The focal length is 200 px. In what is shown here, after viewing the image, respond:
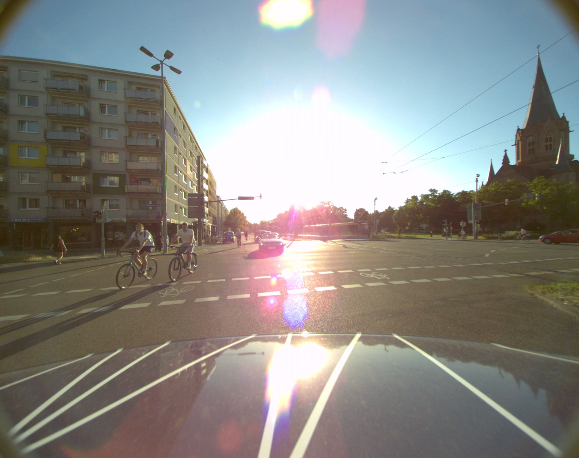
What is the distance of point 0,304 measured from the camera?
5103 mm

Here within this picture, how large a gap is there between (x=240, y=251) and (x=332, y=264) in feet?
32.5

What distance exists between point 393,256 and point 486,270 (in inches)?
183

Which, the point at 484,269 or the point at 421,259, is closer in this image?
the point at 484,269

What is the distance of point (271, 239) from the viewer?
15066 mm

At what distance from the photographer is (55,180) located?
22826 mm

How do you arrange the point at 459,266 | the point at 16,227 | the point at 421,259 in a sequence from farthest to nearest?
the point at 16,227 > the point at 421,259 > the point at 459,266

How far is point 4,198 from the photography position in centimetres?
2218

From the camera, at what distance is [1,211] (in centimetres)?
2114

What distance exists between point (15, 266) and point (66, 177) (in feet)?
60.0

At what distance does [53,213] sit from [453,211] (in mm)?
94569

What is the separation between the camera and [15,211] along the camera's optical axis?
22.0 meters

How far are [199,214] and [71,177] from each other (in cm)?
1460

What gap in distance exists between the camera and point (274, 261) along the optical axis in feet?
33.8

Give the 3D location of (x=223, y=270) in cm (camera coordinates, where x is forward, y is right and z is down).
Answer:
(848, -280, 163)

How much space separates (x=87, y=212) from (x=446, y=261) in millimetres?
33470

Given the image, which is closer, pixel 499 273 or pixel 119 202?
pixel 499 273

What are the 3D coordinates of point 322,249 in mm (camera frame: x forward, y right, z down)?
(17064, 2707, 1493)

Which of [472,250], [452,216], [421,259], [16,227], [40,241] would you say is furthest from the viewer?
[452,216]

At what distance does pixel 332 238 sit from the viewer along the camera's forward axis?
32.6m

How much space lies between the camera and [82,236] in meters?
25.9

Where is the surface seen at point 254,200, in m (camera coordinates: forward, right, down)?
(27.43, -4.93, -4.14)

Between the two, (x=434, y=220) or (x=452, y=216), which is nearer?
(x=452, y=216)
